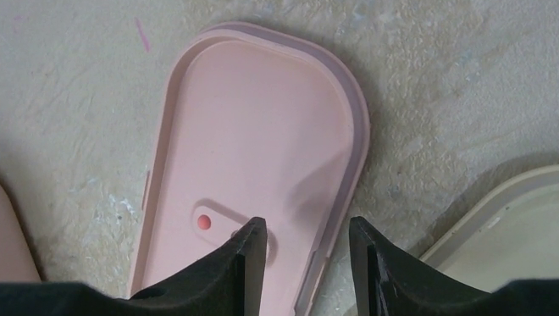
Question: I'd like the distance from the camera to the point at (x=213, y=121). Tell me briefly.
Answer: 175mm from the camera.

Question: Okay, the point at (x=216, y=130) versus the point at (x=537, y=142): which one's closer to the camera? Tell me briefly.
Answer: Going with the point at (x=537, y=142).

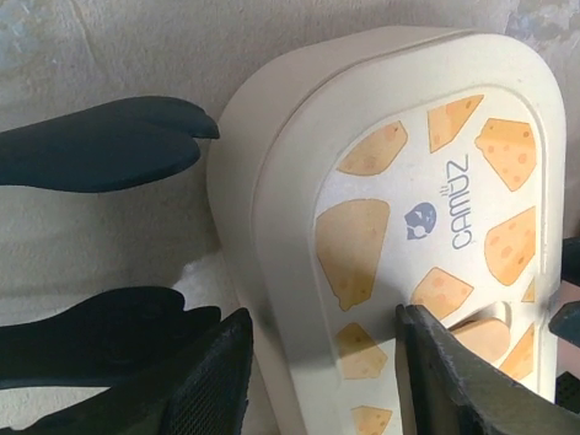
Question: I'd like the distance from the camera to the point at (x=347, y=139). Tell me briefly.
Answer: 119mm from the camera.

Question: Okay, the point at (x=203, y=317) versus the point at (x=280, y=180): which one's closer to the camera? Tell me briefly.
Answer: Going with the point at (x=280, y=180).

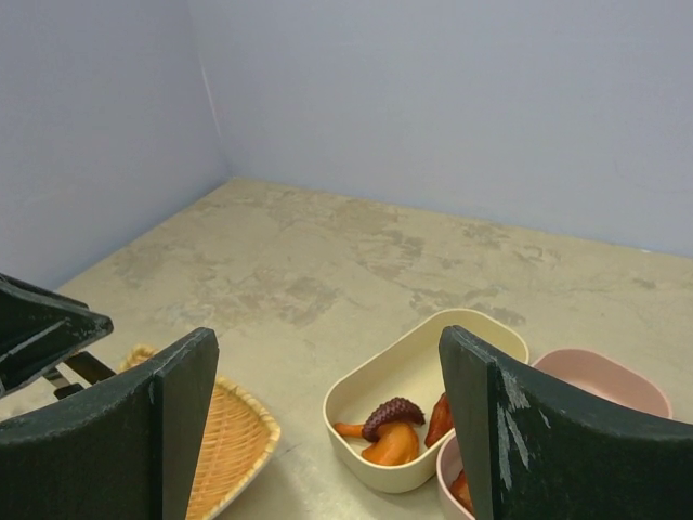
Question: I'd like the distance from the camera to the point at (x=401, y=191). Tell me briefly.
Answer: 733mm from the camera.

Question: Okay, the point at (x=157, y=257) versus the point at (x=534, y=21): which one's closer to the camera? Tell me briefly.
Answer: Going with the point at (x=534, y=21).

